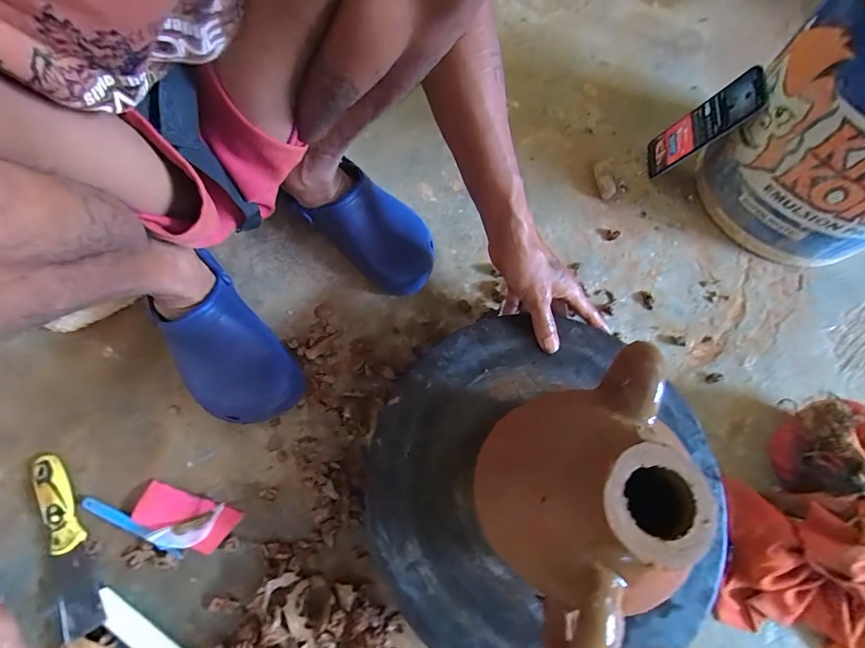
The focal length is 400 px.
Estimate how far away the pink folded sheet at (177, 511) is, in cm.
43.8
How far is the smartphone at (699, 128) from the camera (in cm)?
57.4
